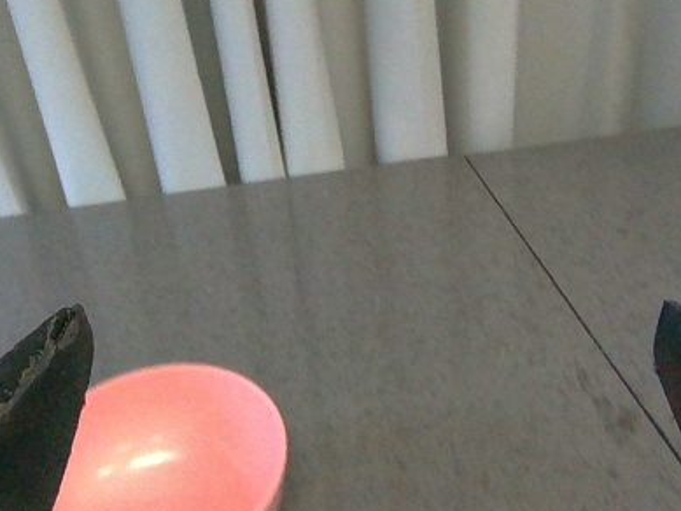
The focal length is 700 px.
In the wrist camera image, what side-to-side and up-down translation aligns the tool tip with the bowl at <172, 471>? [mm] A rough figure will do.
That's 76 millimeters left and 269 millimeters down.

